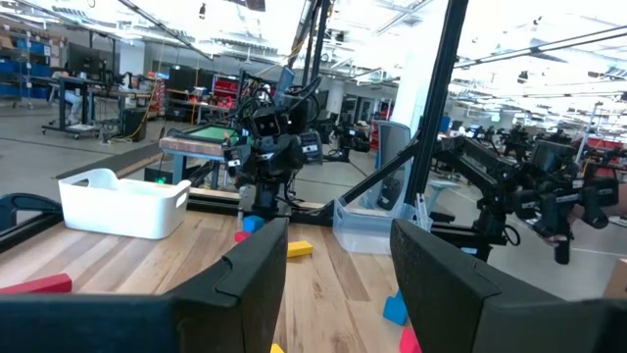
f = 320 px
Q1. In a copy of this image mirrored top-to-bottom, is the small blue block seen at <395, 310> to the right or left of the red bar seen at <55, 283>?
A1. right

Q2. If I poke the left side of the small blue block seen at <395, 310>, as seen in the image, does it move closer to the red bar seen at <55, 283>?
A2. no

